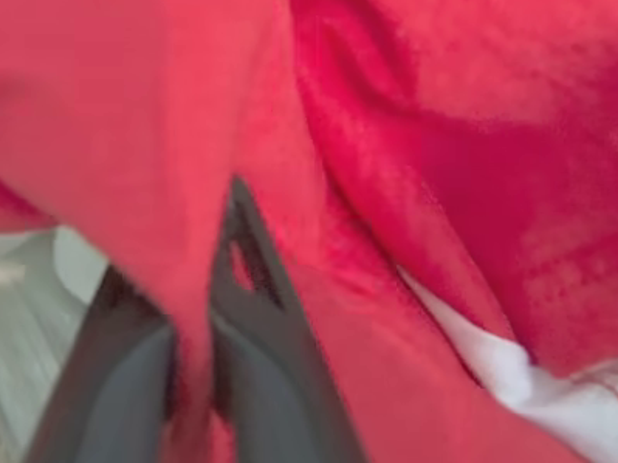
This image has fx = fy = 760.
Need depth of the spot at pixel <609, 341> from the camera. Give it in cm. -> I'd estimate 14.7 centimeters.
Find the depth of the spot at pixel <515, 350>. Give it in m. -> 0.151 meters from the camera.
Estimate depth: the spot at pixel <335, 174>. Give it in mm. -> Approximately 148 millimeters.
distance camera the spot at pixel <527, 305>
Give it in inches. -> The spot at pixel <527, 305> sits about 5.8 inches away.
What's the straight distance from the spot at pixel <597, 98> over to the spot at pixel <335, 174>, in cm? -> My estimate is 4.7 centimeters.
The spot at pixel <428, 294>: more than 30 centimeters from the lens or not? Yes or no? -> no
